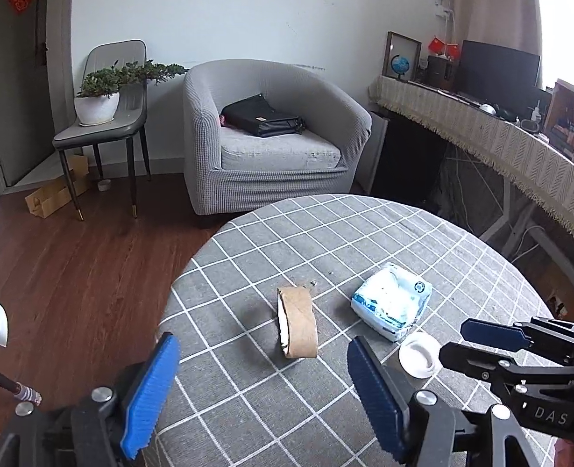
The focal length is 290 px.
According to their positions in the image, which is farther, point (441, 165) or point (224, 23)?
point (441, 165)

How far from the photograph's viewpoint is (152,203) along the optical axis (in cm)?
129.5

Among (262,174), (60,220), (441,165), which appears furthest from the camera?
(441,165)

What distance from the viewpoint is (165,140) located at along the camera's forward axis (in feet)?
4.758

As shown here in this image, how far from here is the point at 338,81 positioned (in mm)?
1469

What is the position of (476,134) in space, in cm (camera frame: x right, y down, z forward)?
(71.9, -39.0, 86.7)

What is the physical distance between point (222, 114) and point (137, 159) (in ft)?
1.996

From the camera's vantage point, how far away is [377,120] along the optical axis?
57.26 inches

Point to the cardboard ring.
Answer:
(297,321)

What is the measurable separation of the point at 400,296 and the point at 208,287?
0.571 feet

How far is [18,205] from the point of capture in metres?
1.189

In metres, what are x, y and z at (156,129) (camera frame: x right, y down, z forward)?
(-0.702, -0.593, 1.395)

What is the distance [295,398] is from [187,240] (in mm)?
1015

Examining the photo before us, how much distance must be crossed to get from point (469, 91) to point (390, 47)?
0.523m

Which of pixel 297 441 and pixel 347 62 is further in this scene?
pixel 347 62

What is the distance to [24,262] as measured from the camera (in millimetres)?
851

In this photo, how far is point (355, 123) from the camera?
1052 mm

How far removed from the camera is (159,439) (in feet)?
0.429
